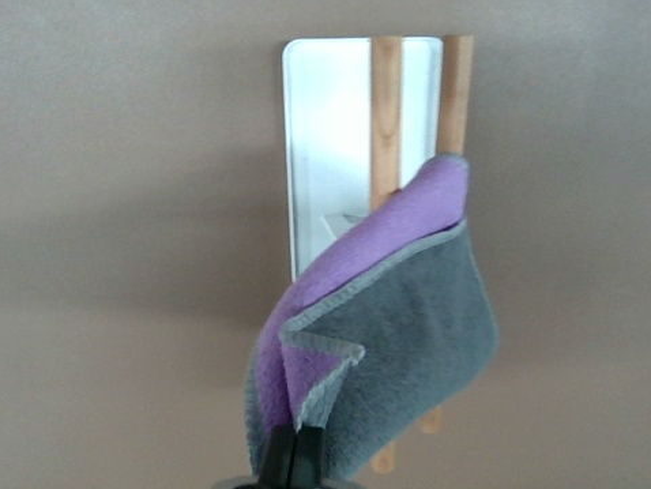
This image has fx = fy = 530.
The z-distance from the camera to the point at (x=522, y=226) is 16.5 in.
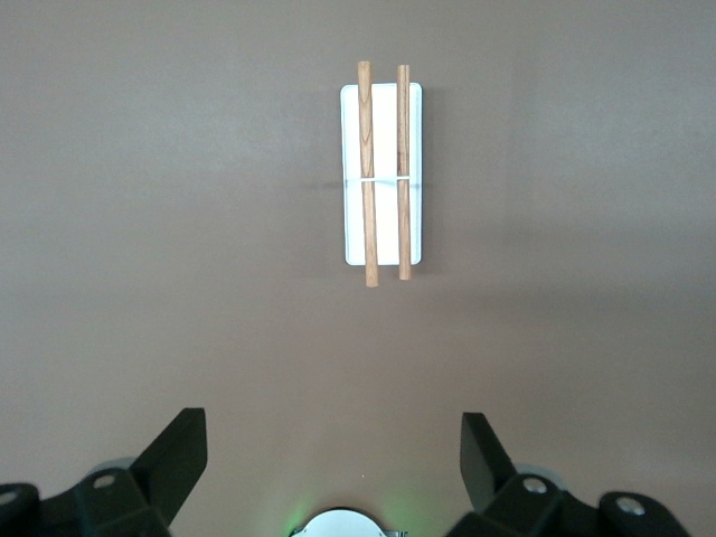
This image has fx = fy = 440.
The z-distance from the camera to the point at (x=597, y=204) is 23.3 in.
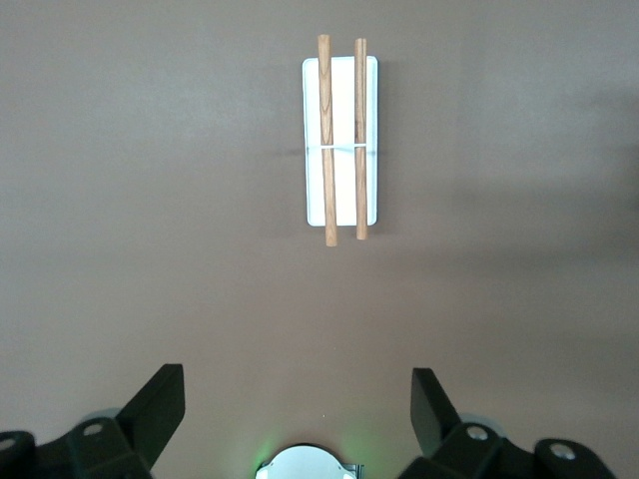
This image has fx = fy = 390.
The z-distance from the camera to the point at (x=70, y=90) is 22.8 in.
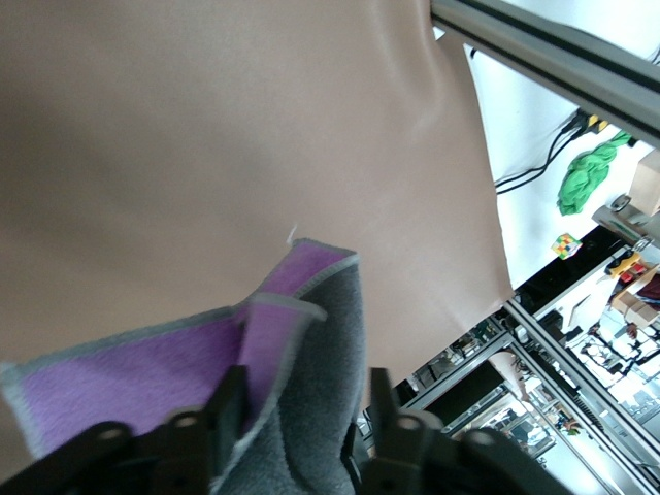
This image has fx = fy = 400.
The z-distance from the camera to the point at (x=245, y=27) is 16.1 in.
